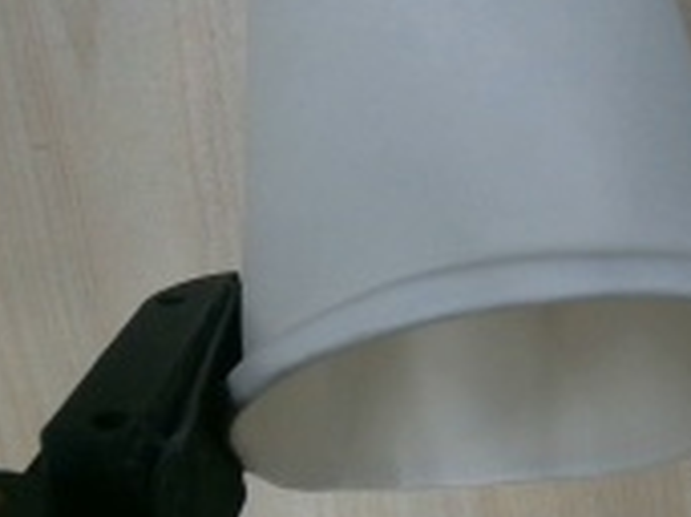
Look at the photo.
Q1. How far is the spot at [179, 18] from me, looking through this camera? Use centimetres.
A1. About 19.4 cm

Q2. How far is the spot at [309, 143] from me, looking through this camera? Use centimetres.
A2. About 7.5 cm

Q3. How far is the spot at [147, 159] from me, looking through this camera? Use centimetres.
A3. About 19.9 cm

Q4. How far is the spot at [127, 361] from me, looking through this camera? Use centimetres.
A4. About 8.0 cm

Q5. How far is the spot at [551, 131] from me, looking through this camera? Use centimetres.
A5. About 6.7 cm

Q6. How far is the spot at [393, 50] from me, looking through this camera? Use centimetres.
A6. About 7.3 cm

